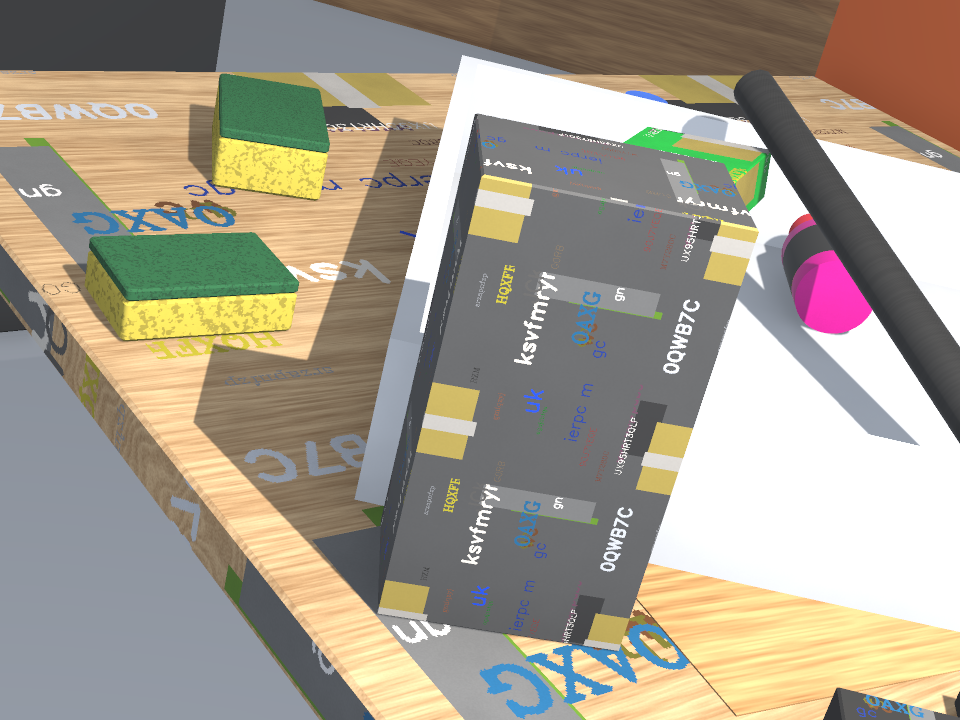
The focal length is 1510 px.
how wide would u say the box near x=558, y=381 is
(Unit: inches) A rough figure will do. Answer in a sentence.
Answer: The width of the box near x=558, y=381 is 4 in.
Okay, and how long is the box near x=558, y=381 in inches? A rough figure will do. Answer in a sentence.
Answer: End to end, the box near x=558, y=381 spans about 7 in.
How far does the box near x=558, y=381 lie from the point of view of this shot in inches? A rough figure will do. Answer in a sentence.
Answer: The depth of the box near x=558, y=381 is 20 in.
